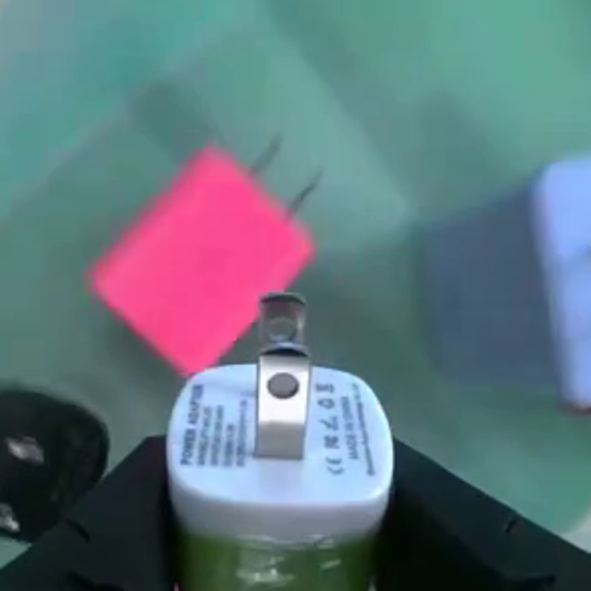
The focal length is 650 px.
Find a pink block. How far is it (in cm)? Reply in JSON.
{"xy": [203, 259], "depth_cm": 12.9}
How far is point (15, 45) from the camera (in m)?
0.16
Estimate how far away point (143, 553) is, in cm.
7.0
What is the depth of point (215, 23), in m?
0.16
